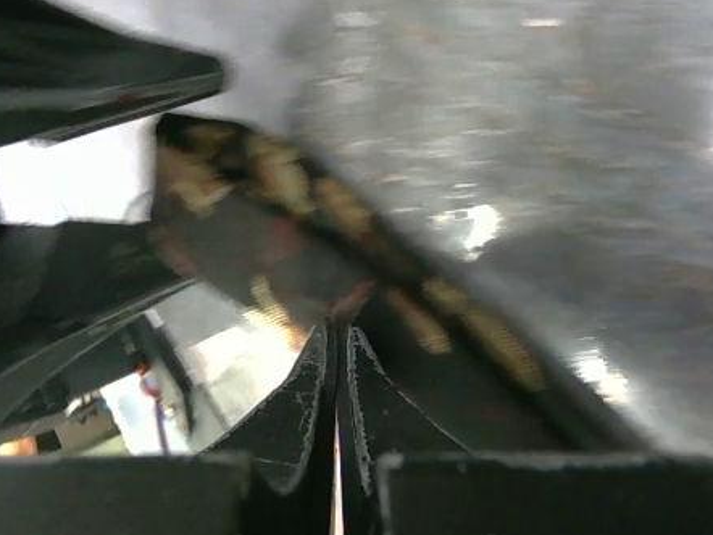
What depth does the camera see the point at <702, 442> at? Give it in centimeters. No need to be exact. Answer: About 10 centimeters.
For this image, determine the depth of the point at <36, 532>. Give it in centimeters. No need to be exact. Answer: About 3 centimeters.
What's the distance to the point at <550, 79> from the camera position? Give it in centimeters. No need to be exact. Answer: About 10 centimeters.
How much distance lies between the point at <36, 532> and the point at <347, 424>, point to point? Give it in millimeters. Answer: About 63 millimeters.
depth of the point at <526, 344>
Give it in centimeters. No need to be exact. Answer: About 13 centimeters.
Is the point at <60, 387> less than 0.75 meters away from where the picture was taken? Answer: Yes.
